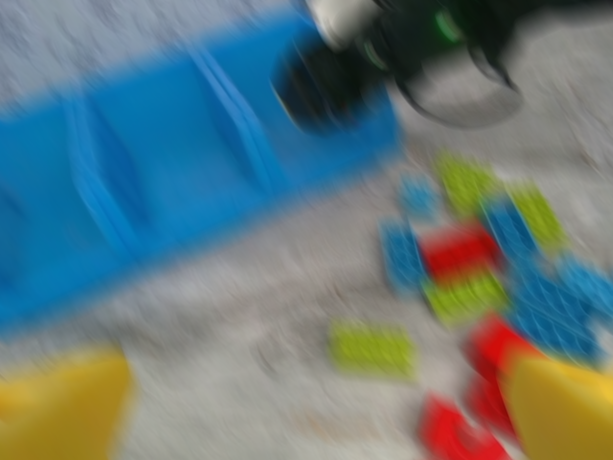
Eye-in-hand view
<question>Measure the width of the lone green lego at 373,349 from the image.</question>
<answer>3.5cm.</answer>
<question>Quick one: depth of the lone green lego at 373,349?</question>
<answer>30.4cm.</answer>
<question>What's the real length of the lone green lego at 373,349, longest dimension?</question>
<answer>6.5cm.</answer>
